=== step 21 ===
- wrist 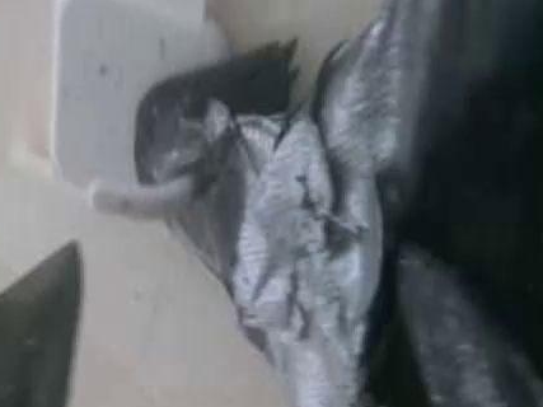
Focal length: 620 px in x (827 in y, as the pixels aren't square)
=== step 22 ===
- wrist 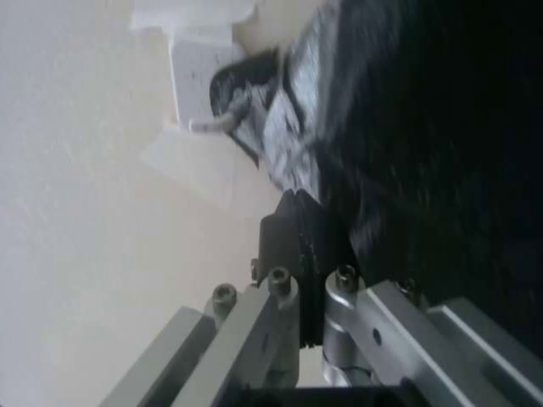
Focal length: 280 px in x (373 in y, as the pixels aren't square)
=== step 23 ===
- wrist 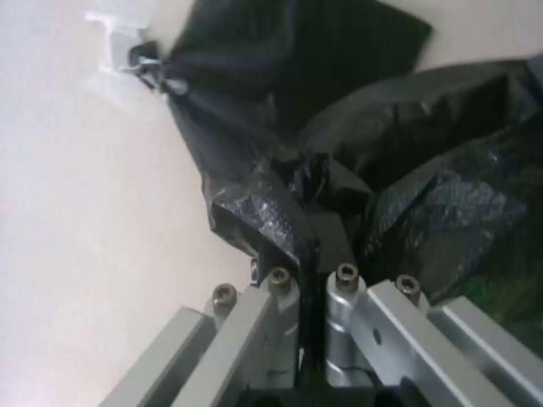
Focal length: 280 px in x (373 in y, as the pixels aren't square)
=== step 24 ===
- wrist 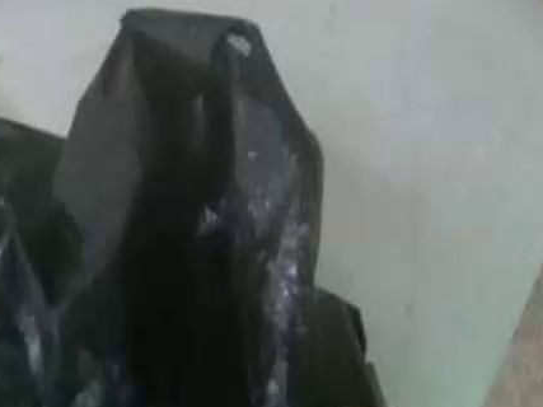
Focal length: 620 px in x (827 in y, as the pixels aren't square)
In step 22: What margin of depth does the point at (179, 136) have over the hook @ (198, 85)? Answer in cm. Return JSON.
{"answer_cm": 4.1}
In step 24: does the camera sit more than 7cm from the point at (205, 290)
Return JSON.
{"answer": true}
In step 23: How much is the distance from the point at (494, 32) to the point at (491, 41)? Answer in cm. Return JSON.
{"answer_cm": 0.9}
